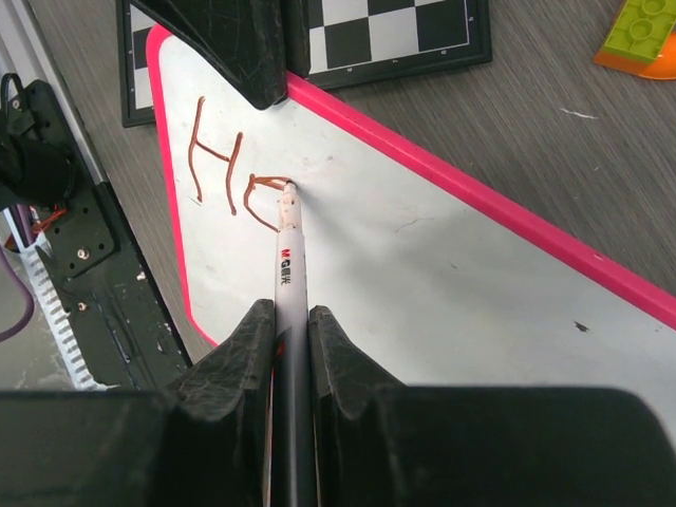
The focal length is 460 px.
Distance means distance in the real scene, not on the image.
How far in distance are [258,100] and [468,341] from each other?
0.12m

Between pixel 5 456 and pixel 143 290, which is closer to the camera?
pixel 5 456

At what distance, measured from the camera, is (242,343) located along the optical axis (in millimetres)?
105

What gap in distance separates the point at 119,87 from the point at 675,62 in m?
0.45

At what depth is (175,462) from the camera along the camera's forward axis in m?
0.04

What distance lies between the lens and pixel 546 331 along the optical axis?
0.16m

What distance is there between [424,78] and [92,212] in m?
0.33

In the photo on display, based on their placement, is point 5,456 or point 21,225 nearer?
point 5,456

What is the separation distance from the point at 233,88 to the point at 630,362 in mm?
158

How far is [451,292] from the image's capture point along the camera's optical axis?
171mm

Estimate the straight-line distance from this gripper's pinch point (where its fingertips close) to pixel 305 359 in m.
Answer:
0.03

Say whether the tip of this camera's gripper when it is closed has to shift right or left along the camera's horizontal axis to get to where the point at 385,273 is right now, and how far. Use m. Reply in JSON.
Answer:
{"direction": "right", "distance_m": 0.033}

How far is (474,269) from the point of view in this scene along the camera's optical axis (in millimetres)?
156

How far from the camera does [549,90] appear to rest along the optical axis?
34.9cm

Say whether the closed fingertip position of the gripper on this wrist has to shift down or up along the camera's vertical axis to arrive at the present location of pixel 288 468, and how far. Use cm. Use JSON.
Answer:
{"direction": "down", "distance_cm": 2.4}

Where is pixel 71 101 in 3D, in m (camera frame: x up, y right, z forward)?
(0.153, -0.269, 0.440)

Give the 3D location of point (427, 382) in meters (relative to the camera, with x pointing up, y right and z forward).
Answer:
(-0.062, 0.042, 0.222)

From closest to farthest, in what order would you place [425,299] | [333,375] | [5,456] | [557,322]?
[5,456] < [333,375] < [557,322] < [425,299]

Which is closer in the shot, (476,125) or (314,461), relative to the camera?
(314,461)

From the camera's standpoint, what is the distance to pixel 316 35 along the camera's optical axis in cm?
36.6

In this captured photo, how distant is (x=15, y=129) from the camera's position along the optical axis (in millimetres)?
439

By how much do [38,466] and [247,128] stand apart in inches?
6.23

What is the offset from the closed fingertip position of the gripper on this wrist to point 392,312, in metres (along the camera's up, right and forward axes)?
(-0.006, 0.038, 0.053)

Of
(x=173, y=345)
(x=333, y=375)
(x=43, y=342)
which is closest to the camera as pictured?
(x=333, y=375)

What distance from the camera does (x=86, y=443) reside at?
3.0cm

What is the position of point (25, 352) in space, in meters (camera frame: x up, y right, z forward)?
(-0.104, -0.327, 0.450)

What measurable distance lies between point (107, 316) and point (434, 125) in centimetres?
34.8
